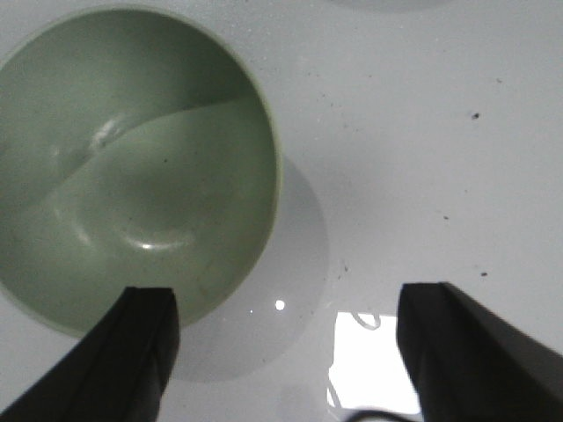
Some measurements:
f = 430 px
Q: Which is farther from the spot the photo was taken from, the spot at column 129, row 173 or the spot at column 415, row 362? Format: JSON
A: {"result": "spot at column 129, row 173"}
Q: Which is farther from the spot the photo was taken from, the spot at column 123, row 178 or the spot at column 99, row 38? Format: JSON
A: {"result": "spot at column 123, row 178"}
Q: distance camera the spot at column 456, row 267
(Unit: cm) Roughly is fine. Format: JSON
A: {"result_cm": 23}
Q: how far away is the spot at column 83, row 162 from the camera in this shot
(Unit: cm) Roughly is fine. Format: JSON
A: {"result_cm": 24}
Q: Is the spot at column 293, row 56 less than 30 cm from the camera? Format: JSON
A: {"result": true}
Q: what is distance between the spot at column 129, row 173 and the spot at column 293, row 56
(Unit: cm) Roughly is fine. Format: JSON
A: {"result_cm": 11}
